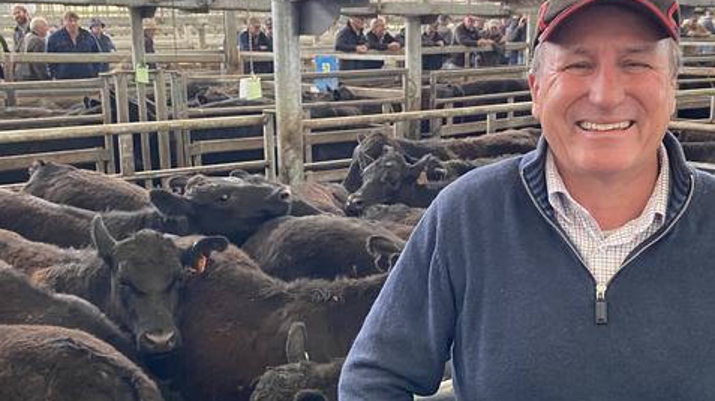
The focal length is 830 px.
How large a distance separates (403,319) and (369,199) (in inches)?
215

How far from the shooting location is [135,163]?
8.80 m

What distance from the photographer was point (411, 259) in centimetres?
155

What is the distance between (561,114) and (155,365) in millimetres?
3166

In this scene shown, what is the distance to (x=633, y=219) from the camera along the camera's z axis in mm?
1522

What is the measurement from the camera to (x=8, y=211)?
608cm

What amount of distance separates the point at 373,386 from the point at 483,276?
0.92ft

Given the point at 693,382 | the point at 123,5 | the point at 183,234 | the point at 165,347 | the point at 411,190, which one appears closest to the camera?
the point at 693,382

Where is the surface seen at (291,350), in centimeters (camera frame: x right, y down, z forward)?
(-28, 64, 354)

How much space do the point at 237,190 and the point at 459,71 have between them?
564 centimetres

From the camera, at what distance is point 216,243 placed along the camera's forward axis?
4.66 metres

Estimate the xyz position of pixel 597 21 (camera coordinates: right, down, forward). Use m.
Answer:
(0.44, -0.33, 1.50)

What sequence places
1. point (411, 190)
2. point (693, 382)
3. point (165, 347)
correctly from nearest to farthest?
point (693, 382)
point (165, 347)
point (411, 190)

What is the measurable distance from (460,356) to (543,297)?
203mm

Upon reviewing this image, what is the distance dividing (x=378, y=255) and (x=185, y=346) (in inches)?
48.4

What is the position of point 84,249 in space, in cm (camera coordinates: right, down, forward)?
(-175, 31, 543)

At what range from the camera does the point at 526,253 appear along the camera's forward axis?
1.45 meters

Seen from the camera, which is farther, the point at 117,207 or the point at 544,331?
the point at 117,207

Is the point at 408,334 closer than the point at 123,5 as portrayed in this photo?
Yes

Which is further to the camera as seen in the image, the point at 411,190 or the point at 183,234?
the point at 411,190

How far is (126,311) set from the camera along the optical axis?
441cm

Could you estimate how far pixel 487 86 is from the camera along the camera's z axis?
1265 cm

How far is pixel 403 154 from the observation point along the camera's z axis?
7.72 m
